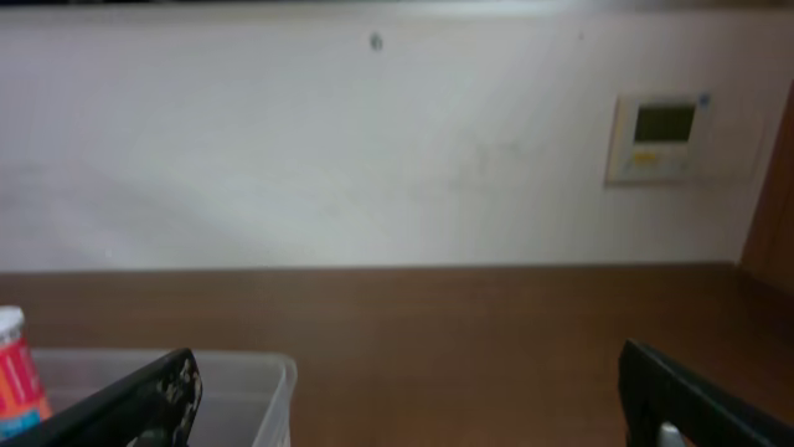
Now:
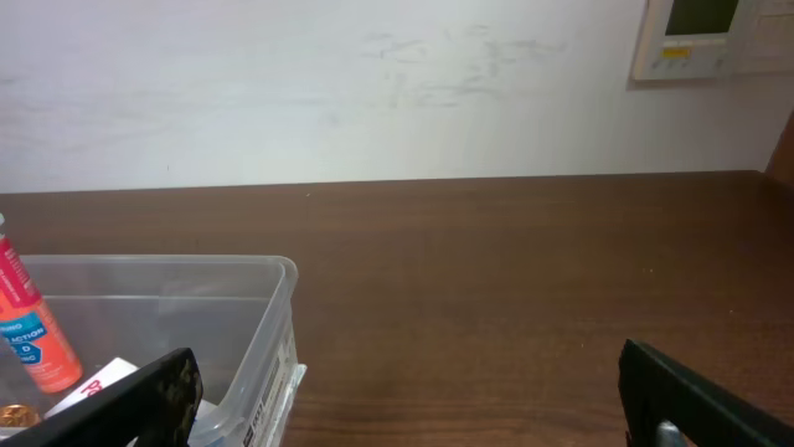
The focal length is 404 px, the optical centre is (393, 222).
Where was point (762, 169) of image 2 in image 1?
[737, 262]
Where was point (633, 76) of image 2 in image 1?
[609, 176]
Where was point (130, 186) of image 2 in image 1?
[132, 267]
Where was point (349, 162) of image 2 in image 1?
[346, 248]
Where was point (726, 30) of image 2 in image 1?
[686, 139]
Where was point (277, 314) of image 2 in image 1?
[277, 417]
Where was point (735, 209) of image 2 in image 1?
[713, 302]
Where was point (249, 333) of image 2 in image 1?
[245, 431]
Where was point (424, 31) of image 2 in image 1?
[419, 135]
